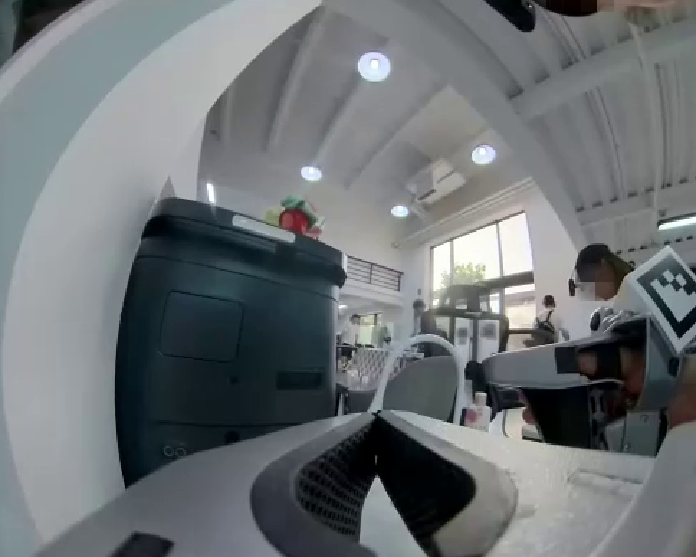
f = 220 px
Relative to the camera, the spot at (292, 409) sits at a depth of 43.8 centimetres.
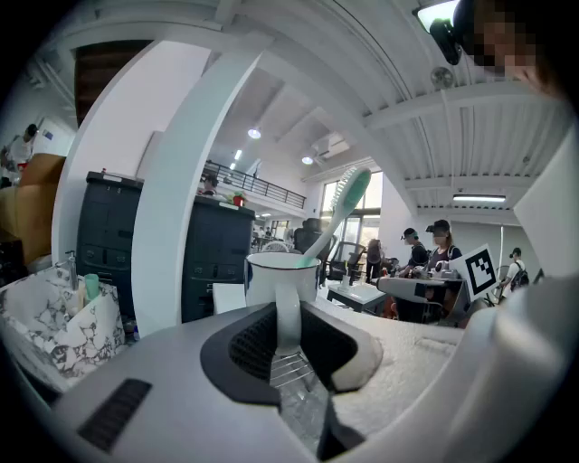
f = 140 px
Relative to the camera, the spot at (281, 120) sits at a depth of 457.6 centimetres.
